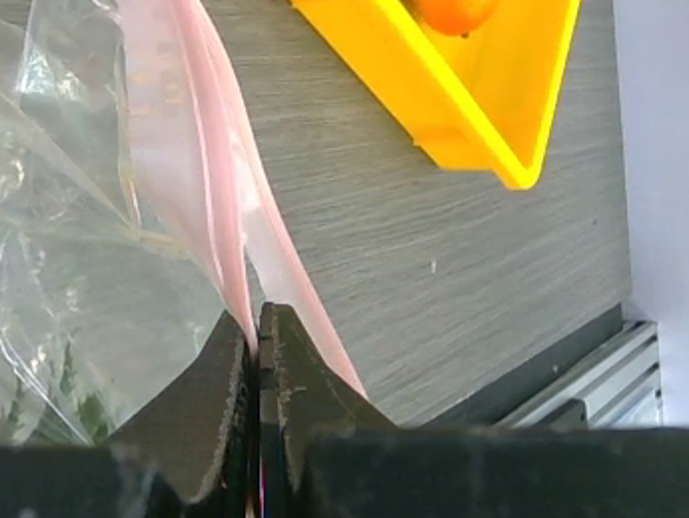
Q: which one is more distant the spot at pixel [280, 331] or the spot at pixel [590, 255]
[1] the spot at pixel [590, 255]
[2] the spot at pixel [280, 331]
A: 1
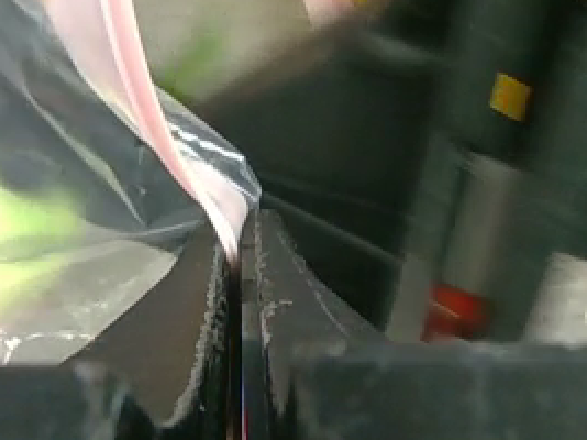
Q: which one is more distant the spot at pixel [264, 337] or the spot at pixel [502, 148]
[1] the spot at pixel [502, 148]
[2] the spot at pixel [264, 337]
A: 1
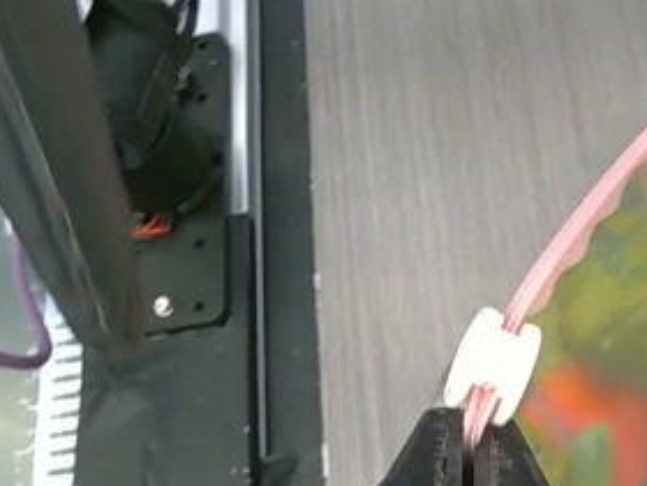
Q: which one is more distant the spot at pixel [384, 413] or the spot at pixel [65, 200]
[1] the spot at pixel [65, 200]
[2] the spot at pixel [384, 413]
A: 2
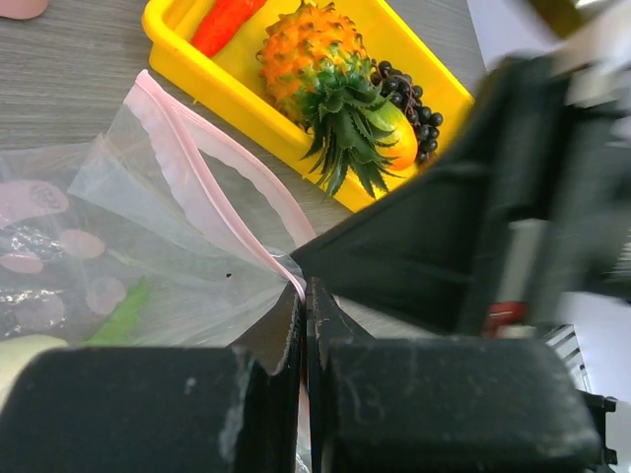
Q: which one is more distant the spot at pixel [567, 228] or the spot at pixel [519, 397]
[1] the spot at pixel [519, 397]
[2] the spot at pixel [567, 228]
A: 2
